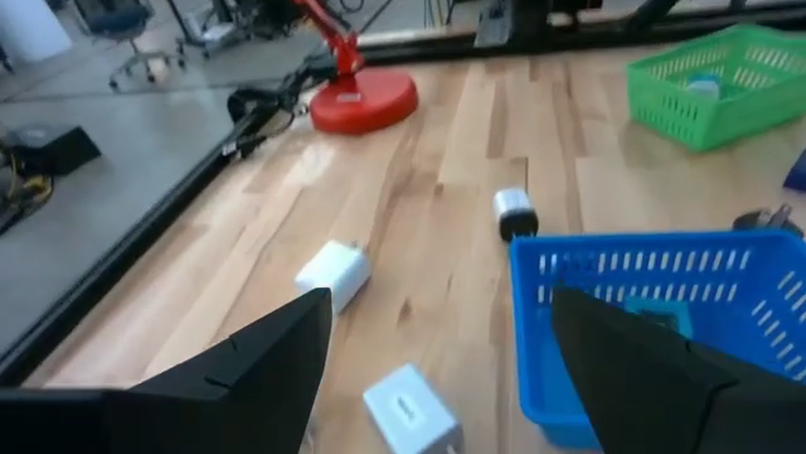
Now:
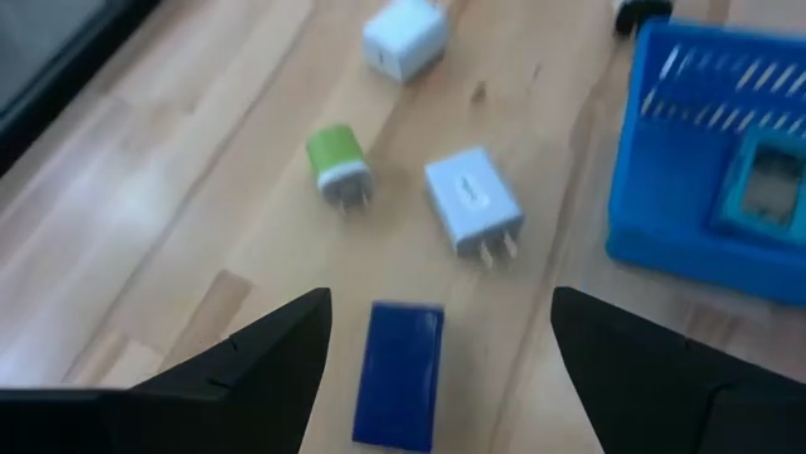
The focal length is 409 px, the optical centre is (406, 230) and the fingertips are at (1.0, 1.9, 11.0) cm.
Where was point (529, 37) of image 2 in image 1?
[437, 255]
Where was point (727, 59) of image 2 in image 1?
[582, 254]
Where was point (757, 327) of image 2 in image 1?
out of view
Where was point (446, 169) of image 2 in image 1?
[382, 392]
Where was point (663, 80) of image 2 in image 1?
[543, 275]
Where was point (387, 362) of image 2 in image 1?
out of view
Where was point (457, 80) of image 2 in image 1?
[384, 301]
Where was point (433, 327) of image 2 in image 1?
out of view
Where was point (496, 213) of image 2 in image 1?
[434, 429]
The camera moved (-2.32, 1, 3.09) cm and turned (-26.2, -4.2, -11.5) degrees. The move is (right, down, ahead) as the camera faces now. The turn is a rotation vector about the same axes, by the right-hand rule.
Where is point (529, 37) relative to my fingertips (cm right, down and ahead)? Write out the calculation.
Match in image 1: (437, 255)
Lens distortion: small
Corrected for the turn = (437, 255) rotated by (26.2, 4.2, 11.5) degrees = (485, 69)
Disparity in x = 485 - 529 = -44 px
Pixels from centre = 485 - 406 = 79 px
Depth = (focal length × move right - pixels from centre × move ahead) / disparity = (409 × (-2.32) - 79 × 3.09) / (-44) = (-948.88 - 244.11) / (-44) = -1192.99 / (-44) = 27.1 cm
Right of the camera ≈ 8.2 cm
Down from the camera ≈ -12.9 cm
From the fingertips = (right, down, depth) - fingertips = (8.2, -12.9, 27.1) - (1.0, 1.9, 11.0) = (7.2, -14.8, 16.1) cm
Between the fingers? no
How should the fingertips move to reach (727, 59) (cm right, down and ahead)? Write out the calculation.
Match in image 1: (582, 254)
Lens distortion: small
Corrected for the turn = (582, 254) rotated by (26.2, 4.2, 11.5) degrees = (642, 100)
Disparity in x = 642 - 727 = -85 px
Pixels from centre = 642 - 406 = 236 px
Depth = (focal length × move right - pixels from centre × move ahead) / disparity = (409 × (-2.32) - 236 × 3.09) / (-85) = (-948.88 - 729.24) / (-85) = -1678.12 / (-85) = 19.7 cm
Right of the camera ≈ 15.6 cm
Down from the camera ≈ -8.4 cm
From the fingertips = (right, down, depth) - fingertips = (15.6, -8.4, 19.7) - (1.0, 1.9, 11.0) = (14.6, -10.3, 8.7) cm
Between the fingers? no
